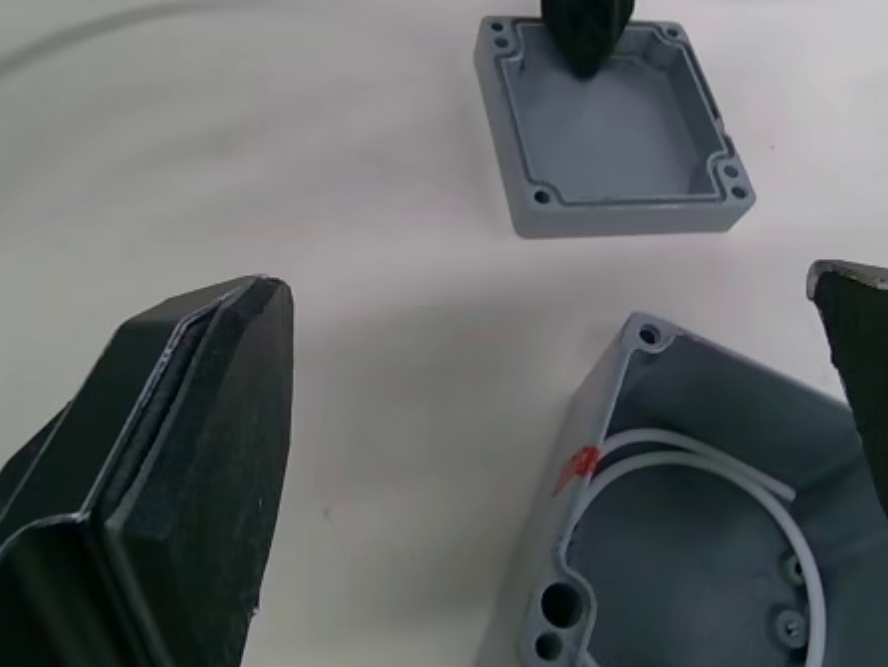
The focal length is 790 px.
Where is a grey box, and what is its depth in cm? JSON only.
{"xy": [621, 152], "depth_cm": 23.6}
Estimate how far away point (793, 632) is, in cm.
17.5
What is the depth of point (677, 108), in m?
0.25
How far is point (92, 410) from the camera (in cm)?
6.5
